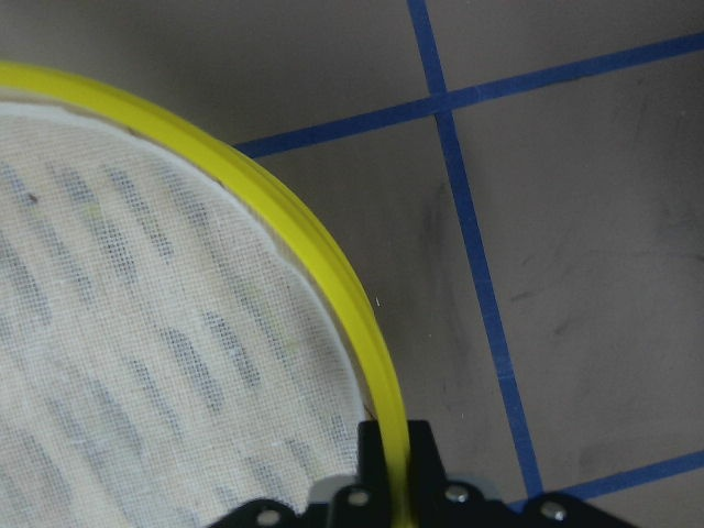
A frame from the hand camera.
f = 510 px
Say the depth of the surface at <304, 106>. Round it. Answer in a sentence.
The surface at <304, 106> sits about 11 inches away.
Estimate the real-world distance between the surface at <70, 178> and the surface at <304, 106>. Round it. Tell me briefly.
Straight line: 6 inches.
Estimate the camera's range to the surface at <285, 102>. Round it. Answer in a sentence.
I'd say 11 inches.
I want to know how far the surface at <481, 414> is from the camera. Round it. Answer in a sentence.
It's 11 inches away.
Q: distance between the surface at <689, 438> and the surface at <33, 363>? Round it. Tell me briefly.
13 inches
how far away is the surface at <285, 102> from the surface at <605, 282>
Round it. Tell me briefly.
About 8 inches, straight-line.
